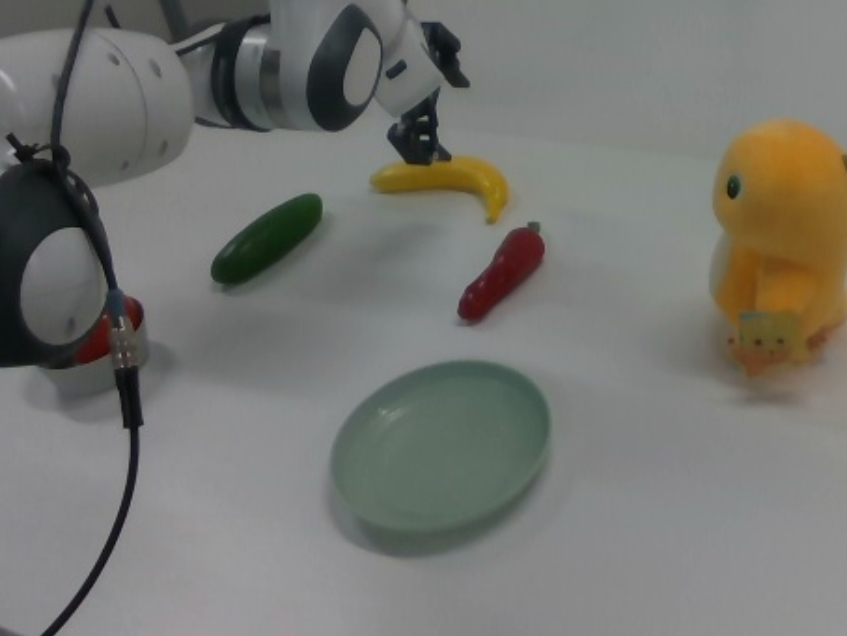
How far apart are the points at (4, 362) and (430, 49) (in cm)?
59.3
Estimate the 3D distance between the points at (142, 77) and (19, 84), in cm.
8.8
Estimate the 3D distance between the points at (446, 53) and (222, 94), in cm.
31.5
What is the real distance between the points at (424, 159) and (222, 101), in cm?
25.5
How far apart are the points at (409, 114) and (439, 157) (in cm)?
7.8
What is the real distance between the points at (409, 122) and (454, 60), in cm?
10.8
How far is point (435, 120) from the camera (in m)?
1.210
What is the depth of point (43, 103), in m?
0.697
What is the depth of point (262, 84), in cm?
98.1
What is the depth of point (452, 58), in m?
1.253
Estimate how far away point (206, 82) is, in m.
1.000
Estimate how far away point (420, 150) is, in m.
1.194
